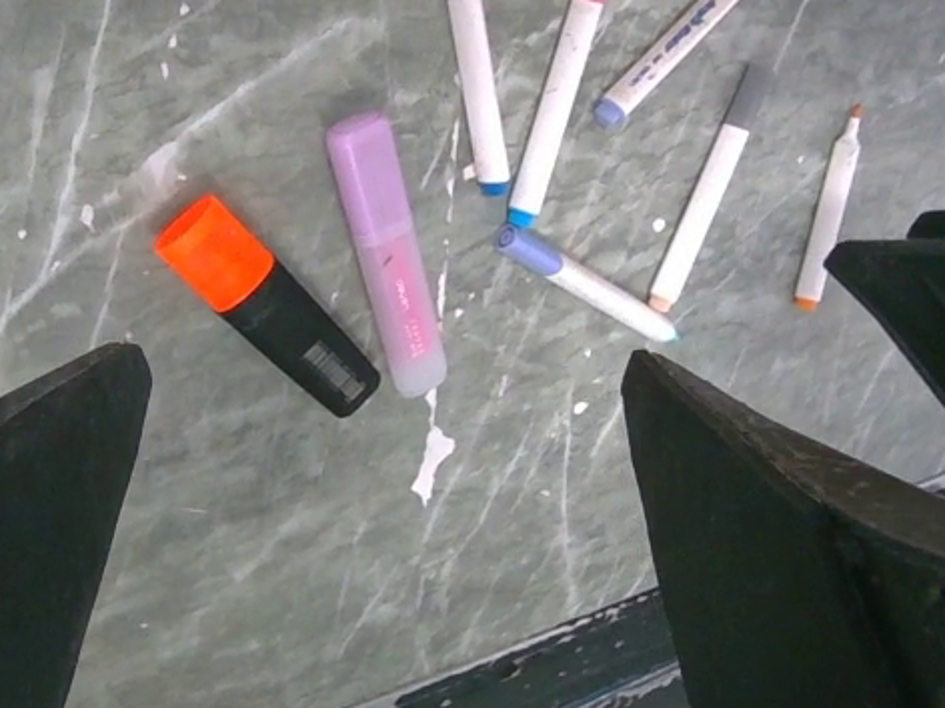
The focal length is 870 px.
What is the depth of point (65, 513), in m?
0.115
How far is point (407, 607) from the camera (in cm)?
40.2
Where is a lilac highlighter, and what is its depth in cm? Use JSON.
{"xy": [359, 141], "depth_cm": 29.3}
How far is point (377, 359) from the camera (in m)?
0.348
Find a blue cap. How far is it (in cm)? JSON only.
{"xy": [523, 247], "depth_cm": 35.5}
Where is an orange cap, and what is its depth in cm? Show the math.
Location: (211, 251)
Endpoints: (179, 217), (252, 292)
Apparent span = sqrt((252 - 179)**2 + (292 - 217)**2) = 105 px
Actual span ~ 3.4 cm
Depth = focal length * actual span / apparent span = 870 * 3.4 / 105 = 28.2 cm
